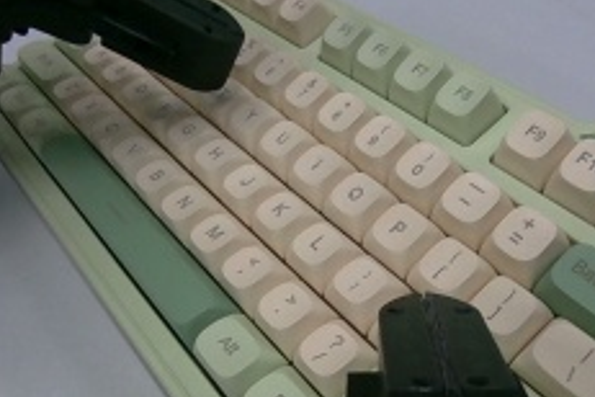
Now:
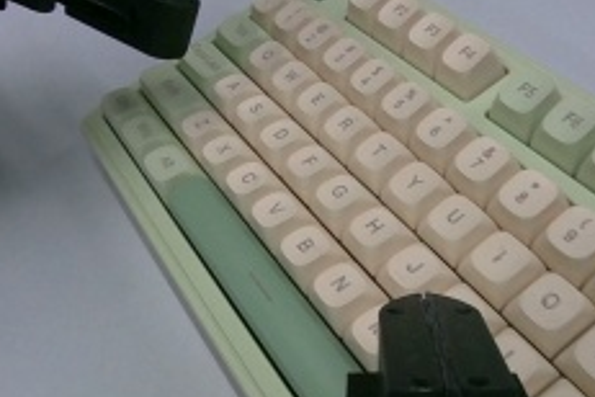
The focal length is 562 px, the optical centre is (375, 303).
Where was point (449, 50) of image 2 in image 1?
[285, 4]
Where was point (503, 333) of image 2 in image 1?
[317, 224]
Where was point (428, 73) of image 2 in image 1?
[272, 27]
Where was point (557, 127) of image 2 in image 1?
[369, 57]
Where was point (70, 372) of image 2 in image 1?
out of view
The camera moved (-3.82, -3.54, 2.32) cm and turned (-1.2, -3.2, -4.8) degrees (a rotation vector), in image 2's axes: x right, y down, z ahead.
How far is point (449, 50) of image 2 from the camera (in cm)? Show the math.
Match in image 1: (285, 4)
Lens distortion: small
Corrected for the turn = (285, 4) rotated by (1.2, 3.2, 4.8) degrees = (342, -15)
Shift in x = 342 − 449 = -107 px
Pixels from centre = 342 − 375 = -33 px
Depth = (focal length × move right − pixels from centre × move ahead) / shift = (562 × (-3.82) − (-33) × 2.32) / (-107) = (-2146.84 − (-76.56)) / (-107) = -2070.28 / (-107) = 19.3 cm
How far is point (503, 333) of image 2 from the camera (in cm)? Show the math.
Match in image 1: (317, 224)
Lens distortion: small
Corrected for the turn = (317, 224) rotated by (1.2, 3.2, 4.8) degrees = (356, 209)
Shift in x = 356 − 503 = -147 px
Pixels from centre = 356 − 375 = -19 px
Depth = (focal length × move right − pixels from centre × move ahead) / shift = (562 × (-3.82) − (-19) × 2.32) / (-147) = (-2146.84 − (-44.08)) / (-147) = -2102.76 / (-147) = 14.3 cm
